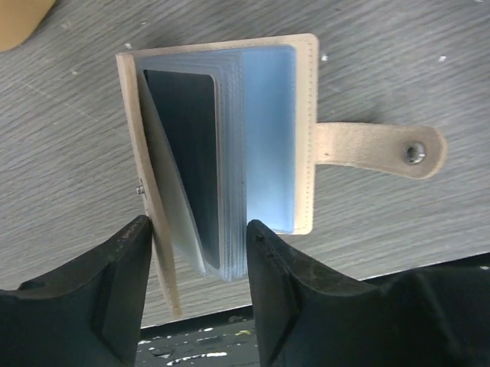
How much left-right adjustment before the fingers are lined up with the light blue card near x=271, y=138? Right by 1.4 inches
Are my fingertips within 5.7 inches of the beige card holder near x=302, y=138? Yes or no? Yes
How far is the black card near x=184, y=146 from where the fingertips are? 1.5 inches
